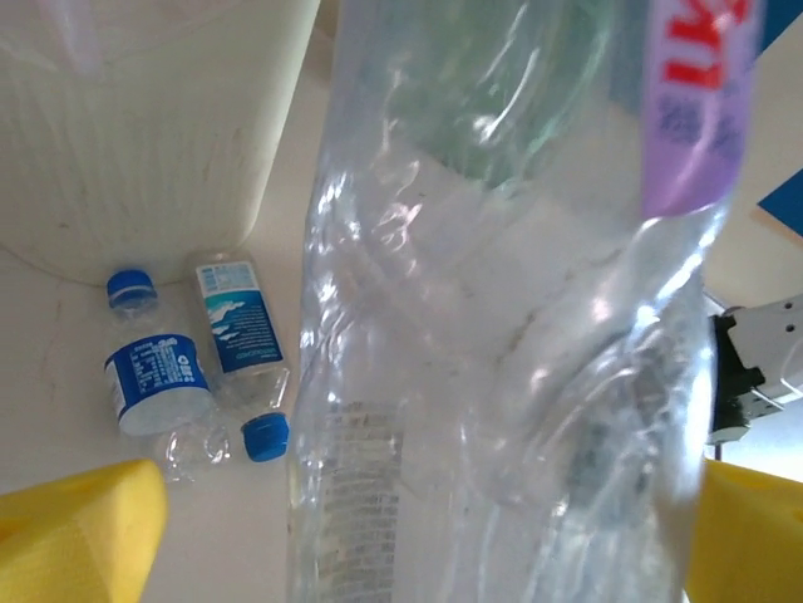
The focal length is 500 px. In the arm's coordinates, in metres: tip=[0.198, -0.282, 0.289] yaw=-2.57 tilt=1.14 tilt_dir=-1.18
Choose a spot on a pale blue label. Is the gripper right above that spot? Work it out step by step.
Pale blue label: pixel (241, 325)
Where the gripper would land: below the picture
Error right in the picture ≈ -0.042 m
Error up in the picture ≈ 0.167 m
Picture right, in the arm's axes = (cos(yaw), sin(yaw)) = (cos(-2.57), sin(-2.57)) = (-0.841, -0.541)
Picture up, in the arm's axes = (-sin(yaw), cos(yaw)) = (0.541, -0.841)
Move = error right · picture right + error up · picture up = -0.042 · (-0.841, -0.541) + 0.167 · (0.541, -0.841) = (0.126, -0.118) m
New position = tip + move = (0.198, -0.282) + (0.126, -0.118) = (0.324, -0.400) m
Length of the move = √(0.126² + (-0.118)²) = 0.173 m
Lined up (within 0.02 m)? 0.173 ≥ 0.02, so no
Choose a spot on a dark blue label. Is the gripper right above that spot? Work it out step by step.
Dark blue label: pixel (159, 363)
Where the gripper would land: below the picture
Error right in the picture ≈ -0.084 m
Error up in the picture ≈ 0.128 m
Picture right, in the arm's axes = (cos(yaw), sin(yaw)) = (cos(-2.57), sin(-2.57)) = (-0.841, -0.541)
Picture up, in the arm's axes = (-sin(yaw), cos(yaw)) = (0.541, -0.841)
Move = error right · picture right + error up · picture up = -0.084 · (-0.841, -0.541) + 0.128 · (0.541, -0.841) = (0.140, -0.062) m
New position = tip + move = (0.198, -0.282) + (0.140, -0.062) = (0.338, -0.344) m
Length of the move = √(0.140² + (-0.062)²) = 0.153 m
Lined up (within 0.02 m)? 0.153 ≥ 0.02, so no
